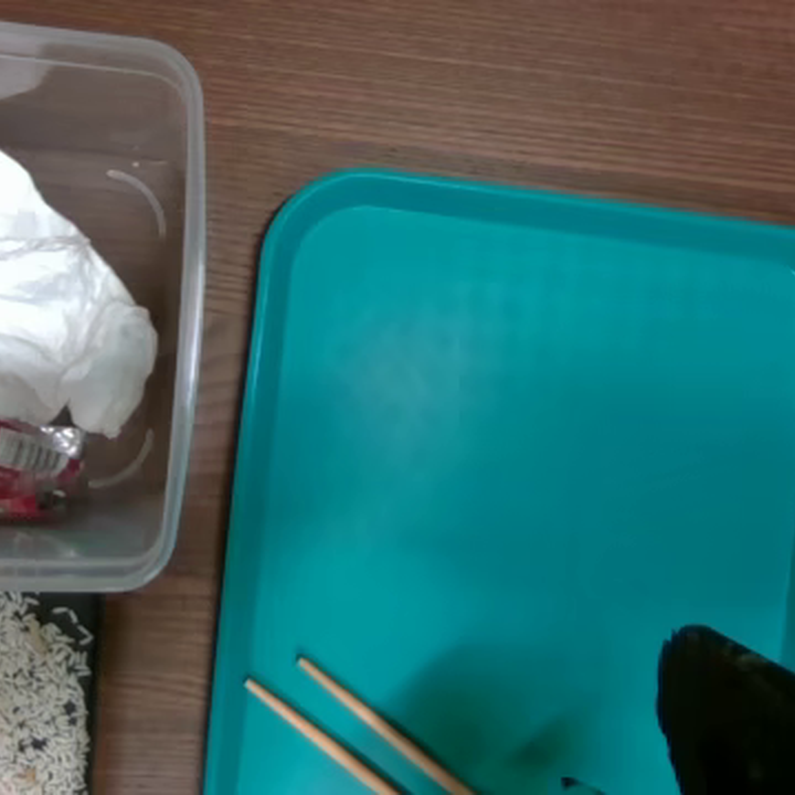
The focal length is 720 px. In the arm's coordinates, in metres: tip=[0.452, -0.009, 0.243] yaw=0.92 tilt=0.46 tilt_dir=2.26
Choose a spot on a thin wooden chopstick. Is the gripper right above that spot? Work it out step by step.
Thin wooden chopstick: pixel (334, 687)
Going straight down, the gripper lands at: (258, 467)
Gap right in the picture ~ 0.038 m
Gap up in the picture ~ -0.106 m
Picture right, in the arm's axes = (cos(yaw), sin(yaw)) = (cos(0.92), sin(0.92)) = (0.606, 0.796)
Picture up, in the arm's axes = (-sin(yaw), cos(yaw)) = (-0.796, 0.606)
Move = gap right * picture right + gap up * picture up = 0.038 * (0.606, 0.796) + (-0.106) * (-0.796, 0.606) = (0.107, -0.034) m
Target = tip + move = (0.452, -0.009) + (0.107, -0.034) = (0.559, -0.043) m
Distance to move = sqrt(0.107**2 + (-0.034)**2) = 0.112 m
Lined up (within 0.02 m)? 0.112 >= 0.02, so no
